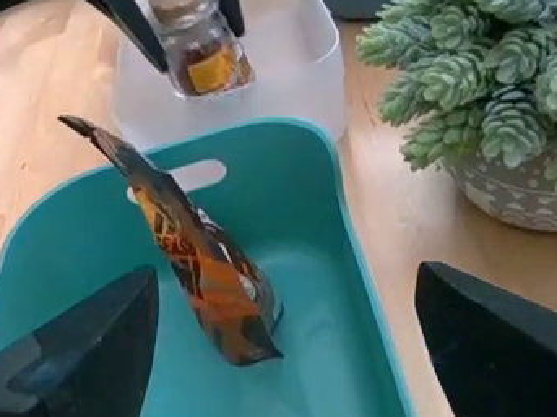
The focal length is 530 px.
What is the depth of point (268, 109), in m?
0.273
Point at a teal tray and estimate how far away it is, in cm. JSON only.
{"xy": [369, 393], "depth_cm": 21.1}
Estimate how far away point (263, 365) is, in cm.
23.5
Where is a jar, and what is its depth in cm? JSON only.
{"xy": [190, 52], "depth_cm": 28.0}
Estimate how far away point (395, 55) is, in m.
0.206
